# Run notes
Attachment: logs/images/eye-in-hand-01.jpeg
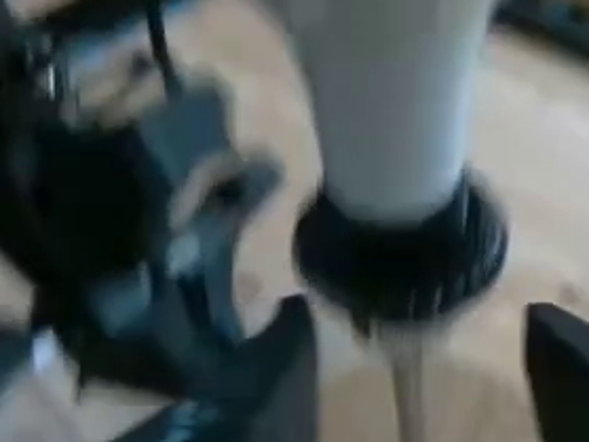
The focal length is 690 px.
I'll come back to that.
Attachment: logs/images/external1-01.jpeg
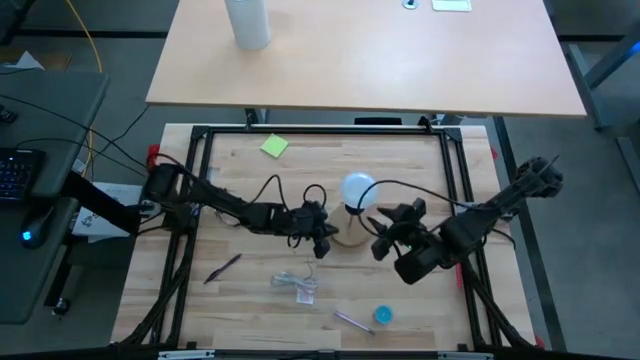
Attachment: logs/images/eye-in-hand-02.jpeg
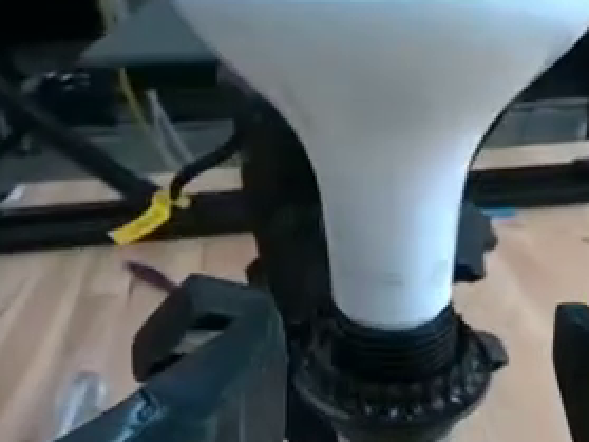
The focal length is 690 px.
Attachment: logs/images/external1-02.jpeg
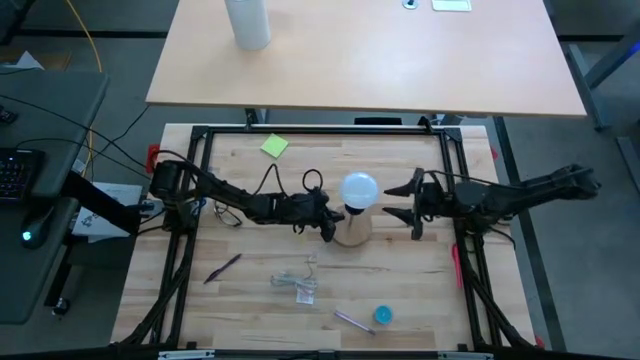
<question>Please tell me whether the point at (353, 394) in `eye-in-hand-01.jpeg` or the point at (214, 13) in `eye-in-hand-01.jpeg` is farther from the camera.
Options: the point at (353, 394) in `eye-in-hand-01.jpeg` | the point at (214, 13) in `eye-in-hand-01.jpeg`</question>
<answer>the point at (214, 13) in `eye-in-hand-01.jpeg`</answer>
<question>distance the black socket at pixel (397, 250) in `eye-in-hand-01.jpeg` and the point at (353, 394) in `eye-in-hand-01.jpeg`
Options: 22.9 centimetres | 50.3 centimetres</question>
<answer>22.9 centimetres</answer>
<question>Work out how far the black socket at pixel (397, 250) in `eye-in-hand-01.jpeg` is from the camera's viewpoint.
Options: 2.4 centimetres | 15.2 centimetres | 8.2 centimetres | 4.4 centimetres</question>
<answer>15.2 centimetres</answer>
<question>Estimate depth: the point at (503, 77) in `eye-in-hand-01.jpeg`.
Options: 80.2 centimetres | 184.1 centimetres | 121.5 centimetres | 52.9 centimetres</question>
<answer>52.9 centimetres</answer>
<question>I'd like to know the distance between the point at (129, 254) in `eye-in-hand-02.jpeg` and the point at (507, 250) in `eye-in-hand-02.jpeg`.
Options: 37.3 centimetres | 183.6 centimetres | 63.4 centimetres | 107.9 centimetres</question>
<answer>37.3 centimetres</answer>
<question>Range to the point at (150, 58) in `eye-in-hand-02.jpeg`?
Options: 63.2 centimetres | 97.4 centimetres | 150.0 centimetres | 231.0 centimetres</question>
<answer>97.4 centimetres</answer>
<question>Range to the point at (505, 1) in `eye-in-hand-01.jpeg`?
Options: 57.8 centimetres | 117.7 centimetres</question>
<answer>57.8 centimetres</answer>
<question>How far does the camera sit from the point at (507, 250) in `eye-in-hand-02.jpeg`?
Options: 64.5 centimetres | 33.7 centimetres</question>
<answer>64.5 centimetres</answer>
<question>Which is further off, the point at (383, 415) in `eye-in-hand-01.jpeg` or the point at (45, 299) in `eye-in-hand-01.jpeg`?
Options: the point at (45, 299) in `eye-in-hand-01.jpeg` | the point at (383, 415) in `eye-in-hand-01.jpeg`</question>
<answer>the point at (383, 415) in `eye-in-hand-01.jpeg`</answer>
